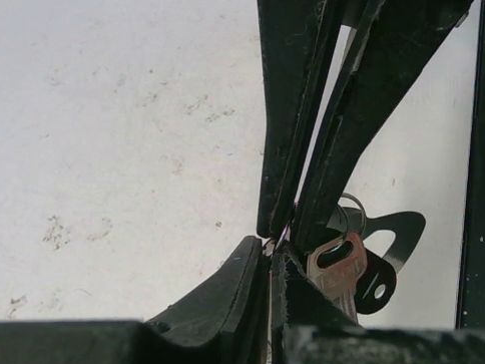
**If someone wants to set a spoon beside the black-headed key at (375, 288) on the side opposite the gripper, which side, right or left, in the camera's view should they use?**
right

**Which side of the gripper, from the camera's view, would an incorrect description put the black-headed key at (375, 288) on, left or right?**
left

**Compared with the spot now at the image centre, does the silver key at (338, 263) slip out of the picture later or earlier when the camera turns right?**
later

